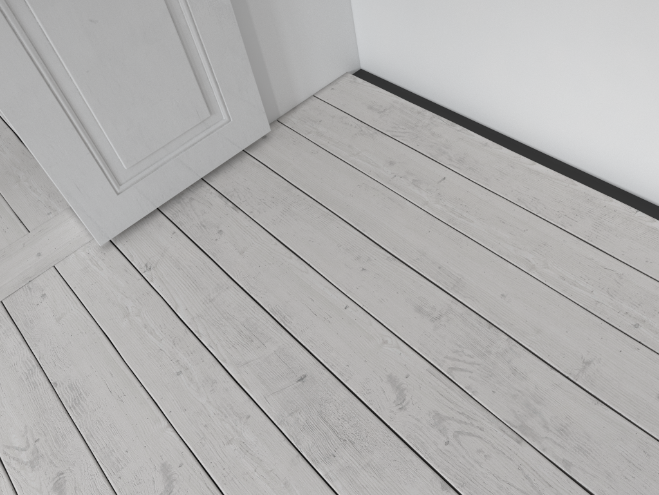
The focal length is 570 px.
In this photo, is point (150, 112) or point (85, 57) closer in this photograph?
point (85, 57)

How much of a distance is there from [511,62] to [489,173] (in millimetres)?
310

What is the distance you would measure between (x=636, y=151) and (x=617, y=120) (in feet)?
0.32

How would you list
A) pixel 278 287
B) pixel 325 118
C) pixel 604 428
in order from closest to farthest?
pixel 604 428
pixel 278 287
pixel 325 118

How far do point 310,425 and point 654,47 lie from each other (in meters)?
1.13

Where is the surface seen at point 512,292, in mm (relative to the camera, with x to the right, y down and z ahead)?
(446, 114, 1392)

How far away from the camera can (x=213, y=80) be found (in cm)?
169

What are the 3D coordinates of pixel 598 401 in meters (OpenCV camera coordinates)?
(0.56, 0.32, 1.19)

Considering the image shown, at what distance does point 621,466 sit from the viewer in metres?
1.10

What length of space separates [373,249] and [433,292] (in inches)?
8.5

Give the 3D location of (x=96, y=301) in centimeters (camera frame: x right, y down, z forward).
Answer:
(-66, 16, 161)

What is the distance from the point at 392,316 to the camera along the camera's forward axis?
141 centimetres

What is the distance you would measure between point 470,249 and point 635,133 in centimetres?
50

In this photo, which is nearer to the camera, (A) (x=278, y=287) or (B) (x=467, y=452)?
(B) (x=467, y=452)

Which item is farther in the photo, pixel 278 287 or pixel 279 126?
pixel 279 126

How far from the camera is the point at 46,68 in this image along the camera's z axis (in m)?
1.37

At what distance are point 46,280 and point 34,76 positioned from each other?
626 mm

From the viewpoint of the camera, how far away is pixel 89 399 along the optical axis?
55.3 inches

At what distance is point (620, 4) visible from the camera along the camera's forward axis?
4.15 ft

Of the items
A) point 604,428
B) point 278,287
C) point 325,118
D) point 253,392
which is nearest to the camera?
point 604,428

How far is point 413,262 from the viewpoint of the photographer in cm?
150

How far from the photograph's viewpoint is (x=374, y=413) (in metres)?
1.27

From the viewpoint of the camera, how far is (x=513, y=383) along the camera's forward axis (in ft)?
4.08
